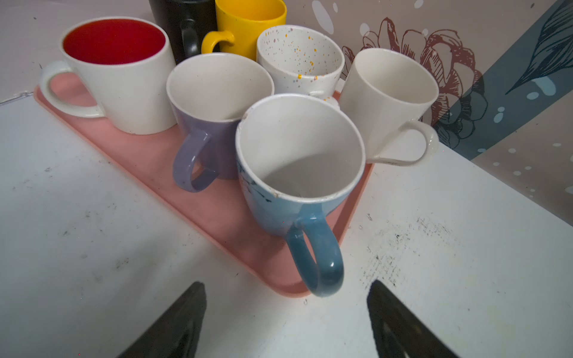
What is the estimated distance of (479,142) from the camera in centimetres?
33.8

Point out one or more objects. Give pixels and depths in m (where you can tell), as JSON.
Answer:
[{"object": "lavender mug", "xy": [214, 124], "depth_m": 0.147}, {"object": "light blue mug", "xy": [297, 174]}]

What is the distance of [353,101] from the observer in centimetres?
19.2

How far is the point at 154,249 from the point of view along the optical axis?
177 mm

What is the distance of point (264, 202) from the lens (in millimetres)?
115

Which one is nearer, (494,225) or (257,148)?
(257,148)

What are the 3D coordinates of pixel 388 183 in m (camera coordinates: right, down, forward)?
(0.131, 0.011, 0.256)

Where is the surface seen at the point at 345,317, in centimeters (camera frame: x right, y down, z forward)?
(5.1, 11.4, 17.2)

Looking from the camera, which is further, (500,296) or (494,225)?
(494,225)

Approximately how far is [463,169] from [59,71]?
47.3 centimetres

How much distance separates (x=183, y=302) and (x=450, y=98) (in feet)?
1.41

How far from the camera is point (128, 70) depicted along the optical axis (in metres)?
0.17

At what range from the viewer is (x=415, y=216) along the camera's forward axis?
235 mm

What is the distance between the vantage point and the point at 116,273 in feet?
0.54

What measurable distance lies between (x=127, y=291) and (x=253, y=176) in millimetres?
147

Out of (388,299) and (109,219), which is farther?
(109,219)

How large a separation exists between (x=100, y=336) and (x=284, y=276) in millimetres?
138

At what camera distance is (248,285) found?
6.82 inches
